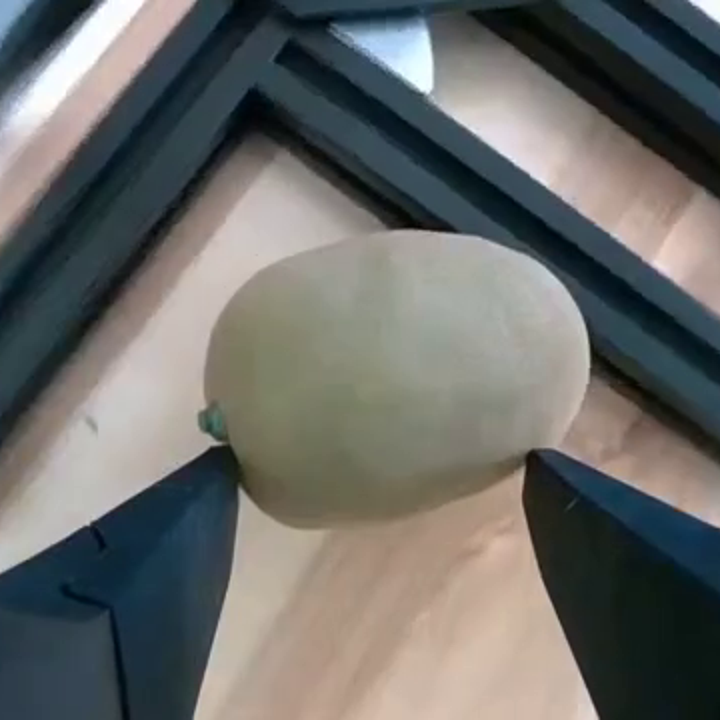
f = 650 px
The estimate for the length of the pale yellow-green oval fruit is six centimetres.
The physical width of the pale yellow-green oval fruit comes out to four centimetres.
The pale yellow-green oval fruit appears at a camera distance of ten centimetres.
